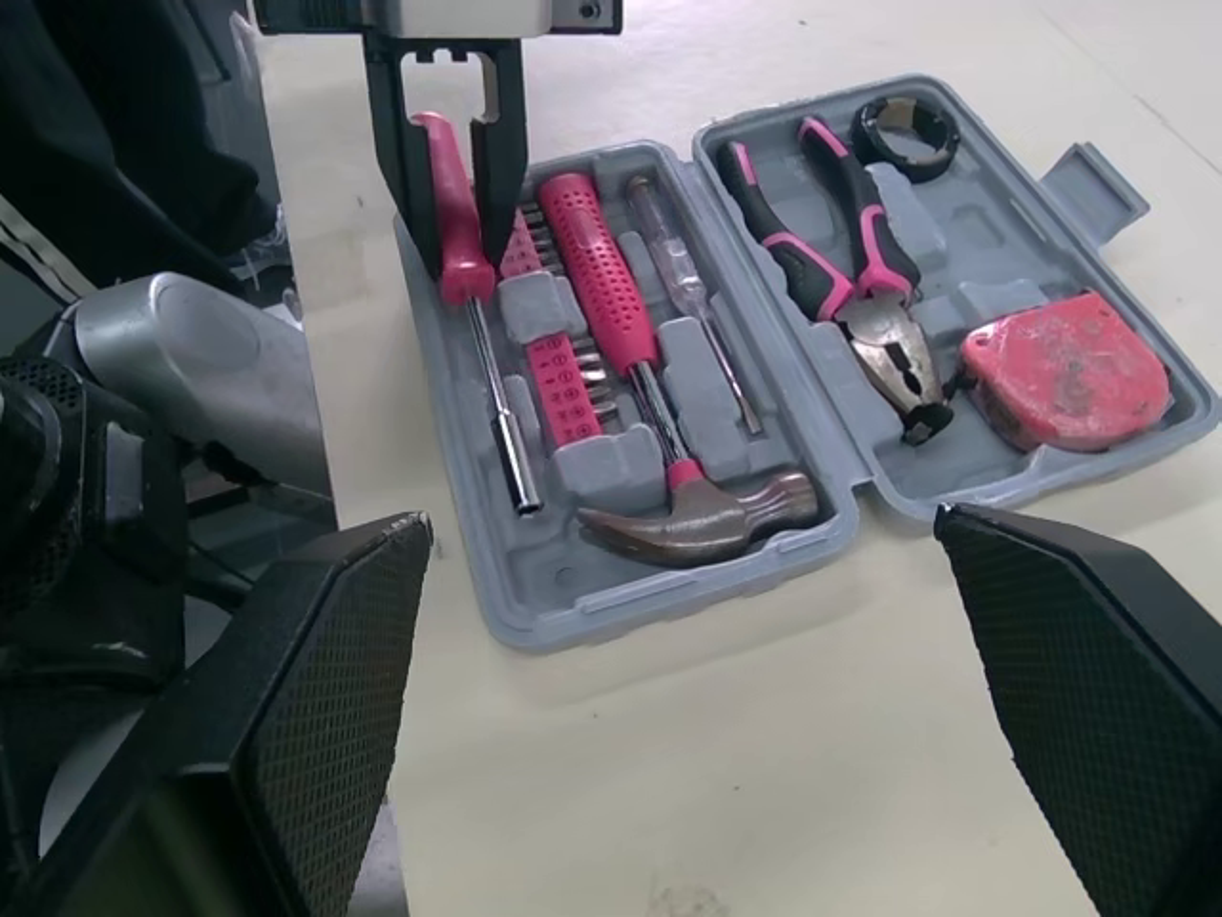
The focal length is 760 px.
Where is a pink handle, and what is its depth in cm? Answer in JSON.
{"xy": [468, 276], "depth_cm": 26.3}
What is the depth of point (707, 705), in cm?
22.6
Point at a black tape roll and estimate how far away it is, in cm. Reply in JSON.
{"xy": [898, 113], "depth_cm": 33.6}
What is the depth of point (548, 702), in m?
0.228
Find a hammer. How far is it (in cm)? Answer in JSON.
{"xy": [711, 526], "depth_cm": 23.6}
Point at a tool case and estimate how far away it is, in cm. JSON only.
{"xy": [1003, 243], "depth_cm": 29.7}
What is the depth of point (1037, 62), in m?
0.376
